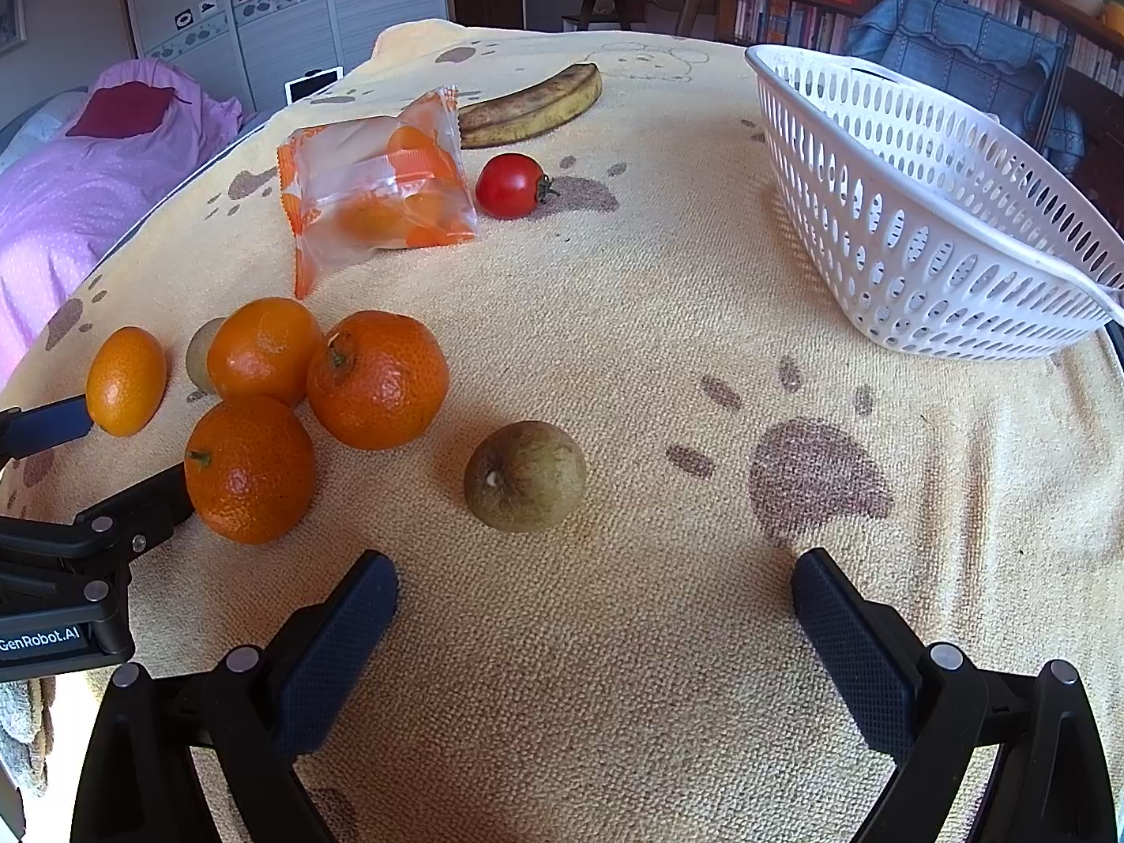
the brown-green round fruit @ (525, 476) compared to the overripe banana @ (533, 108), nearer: The brown-green round fruit.
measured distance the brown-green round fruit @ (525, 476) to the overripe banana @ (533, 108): 22 cm.
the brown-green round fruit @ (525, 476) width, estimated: 3 cm.
